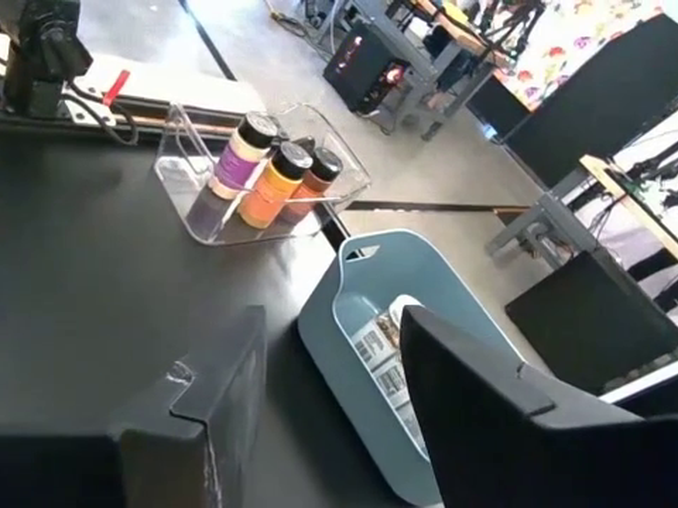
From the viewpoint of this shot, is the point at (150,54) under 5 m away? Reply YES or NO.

YES.

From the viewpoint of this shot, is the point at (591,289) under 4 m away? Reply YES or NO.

YES.

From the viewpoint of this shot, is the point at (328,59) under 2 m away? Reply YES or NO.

NO.

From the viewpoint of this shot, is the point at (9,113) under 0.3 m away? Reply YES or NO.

NO.

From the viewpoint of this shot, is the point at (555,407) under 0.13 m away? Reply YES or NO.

YES.

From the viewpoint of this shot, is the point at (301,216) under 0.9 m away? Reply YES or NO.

YES.

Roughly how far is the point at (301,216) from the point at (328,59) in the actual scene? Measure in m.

Approximately 3.63 m.

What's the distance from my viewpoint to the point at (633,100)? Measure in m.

Approximately 4.19 m.

